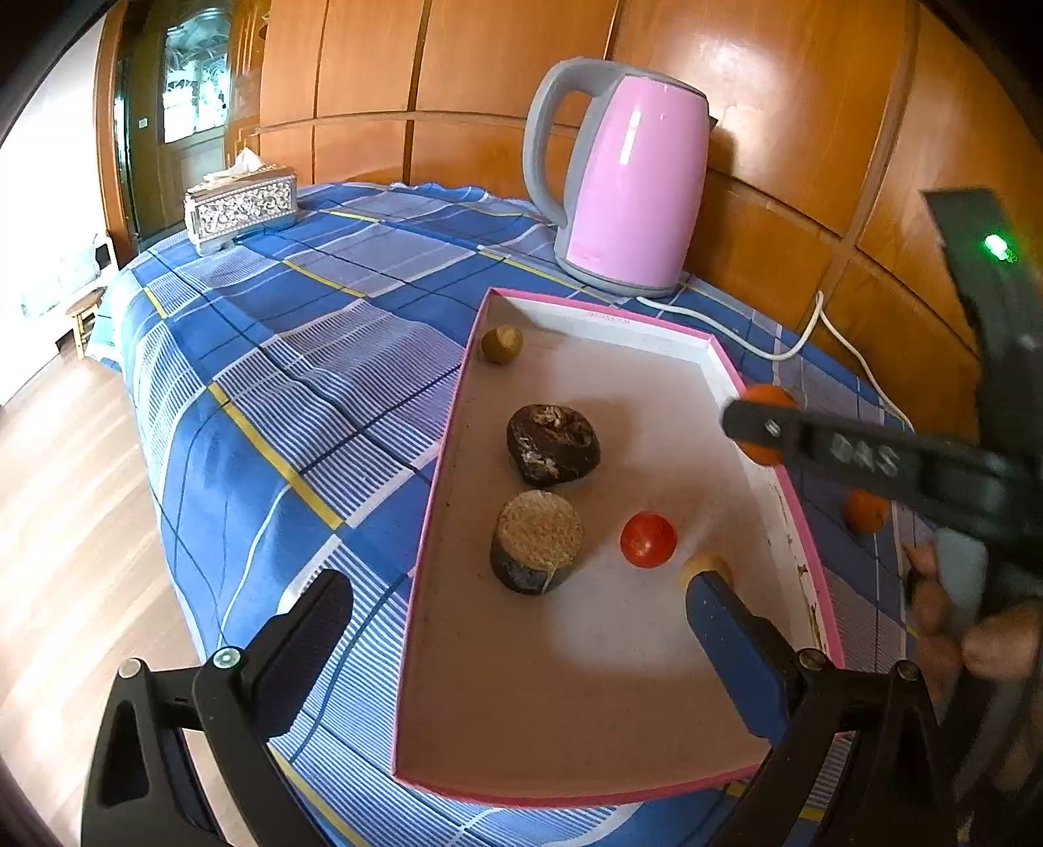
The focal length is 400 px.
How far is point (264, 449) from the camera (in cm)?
19.0
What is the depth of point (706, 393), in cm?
28.2
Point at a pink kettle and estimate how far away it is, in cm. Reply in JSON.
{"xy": [626, 176], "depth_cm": 29.8}
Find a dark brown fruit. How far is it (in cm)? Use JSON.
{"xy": [553, 445], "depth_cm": 19.0}
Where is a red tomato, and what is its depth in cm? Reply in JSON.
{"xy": [647, 539], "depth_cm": 16.4}
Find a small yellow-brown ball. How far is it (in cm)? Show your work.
Position in the image: (502, 343)
Opposite edges: (491, 362), (511, 326)
Span in the image = √((511 − 491)² + (362 − 326)²) = 41 px
Real span ≈ 2.7 cm
Depth = focal length × real span ÷ span in the image = 400 × 2.7 ÷ 41 = 26.3 cm
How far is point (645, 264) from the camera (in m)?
0.36
